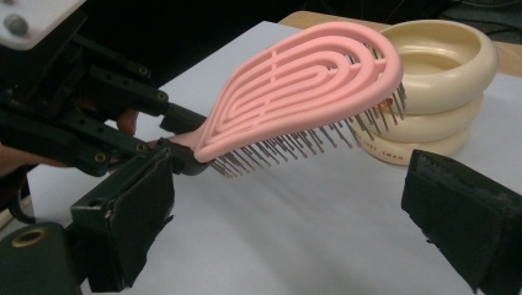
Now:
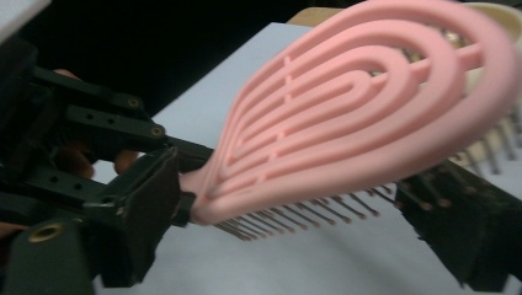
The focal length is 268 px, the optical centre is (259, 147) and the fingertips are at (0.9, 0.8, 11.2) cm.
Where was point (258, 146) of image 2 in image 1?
[250, 109]
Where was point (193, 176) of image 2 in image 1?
[189, 135]
